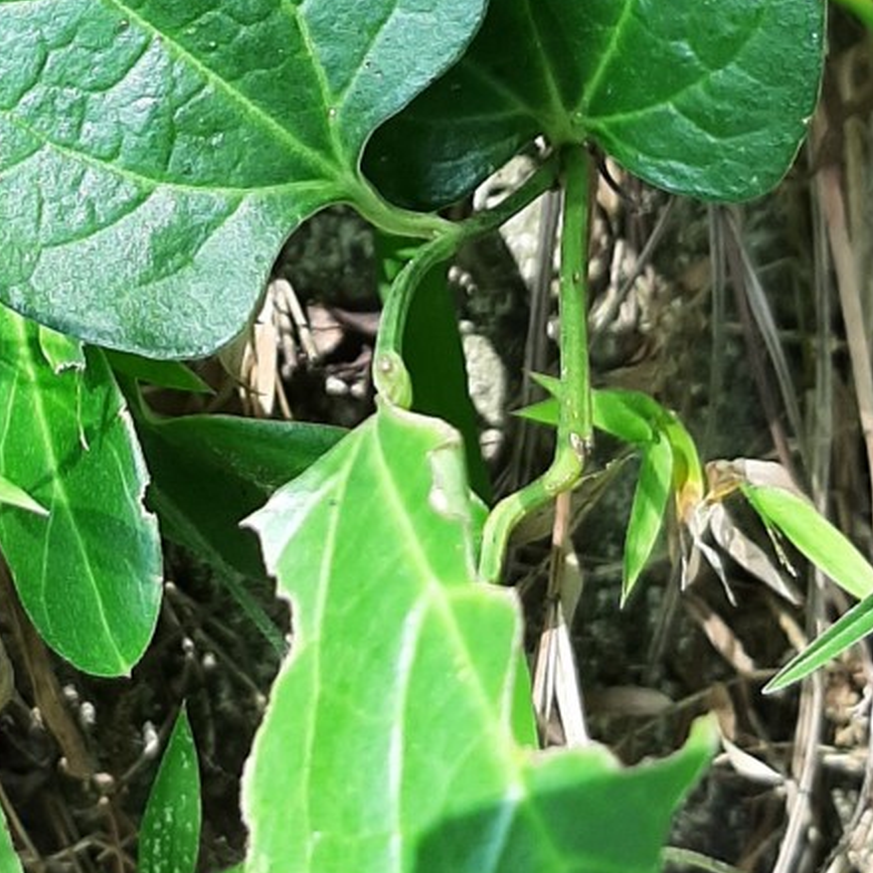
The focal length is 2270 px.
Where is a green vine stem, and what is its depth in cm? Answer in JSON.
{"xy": [567, 370], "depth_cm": 19.6}
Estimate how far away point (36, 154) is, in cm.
18.4
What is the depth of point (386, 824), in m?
0.161
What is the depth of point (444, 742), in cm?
16.1
